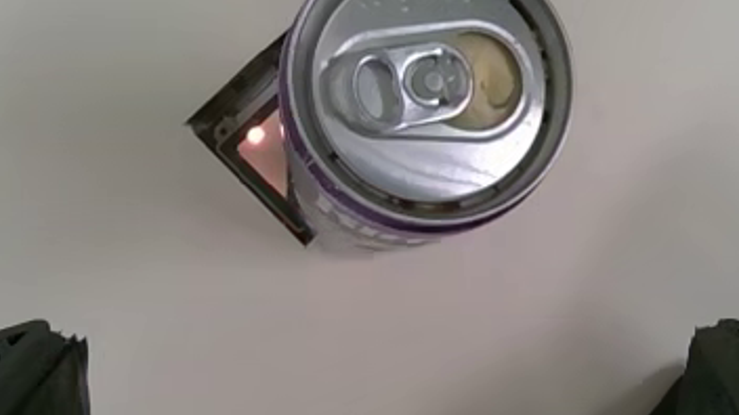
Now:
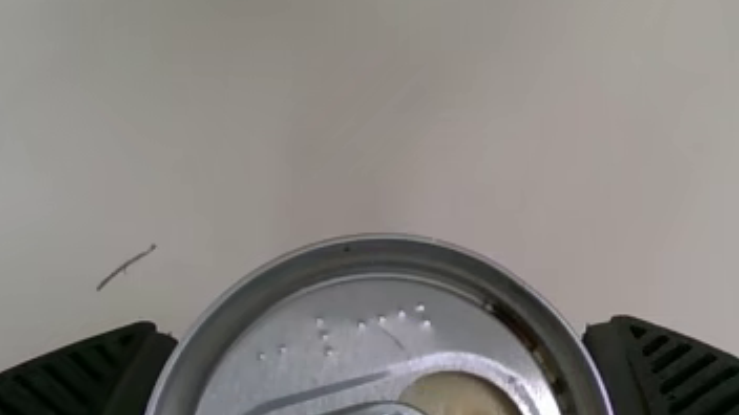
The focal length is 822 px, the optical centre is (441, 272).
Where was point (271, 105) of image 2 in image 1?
out of view
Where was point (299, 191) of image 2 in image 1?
out of view
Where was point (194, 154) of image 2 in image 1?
out of view
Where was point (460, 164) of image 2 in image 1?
out of view
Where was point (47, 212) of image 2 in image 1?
out of view
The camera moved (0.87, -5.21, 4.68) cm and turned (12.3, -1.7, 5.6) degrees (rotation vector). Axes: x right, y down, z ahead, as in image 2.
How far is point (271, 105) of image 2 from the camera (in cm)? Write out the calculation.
Same point in image 1: out of view, so can't triangulate
Estimated depth ≈ 28.3 cm
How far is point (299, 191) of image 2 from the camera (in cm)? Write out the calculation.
Same point in image 1: out of view, so can't triangulate
Estimated depth ≈ 27.8 cm
